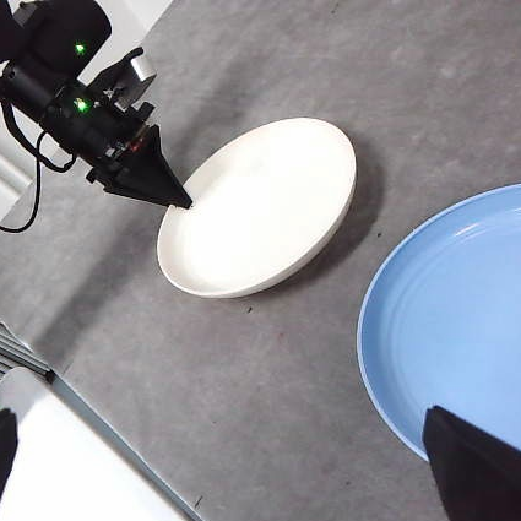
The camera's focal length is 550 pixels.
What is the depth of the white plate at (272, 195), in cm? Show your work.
True span ≈ 18.9 cm
Edge pixels: (180, 288), (338, 130)
Span in the image = sqrt((338 - 180)^2 + (288 - 130)^2) = 223 px
Distance from the camera = focal length * true span / span in the image = 550 * 18.9 / 223 = 46.6 cm
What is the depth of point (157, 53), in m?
0.788
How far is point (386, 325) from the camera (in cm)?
37.8
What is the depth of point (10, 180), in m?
1.389
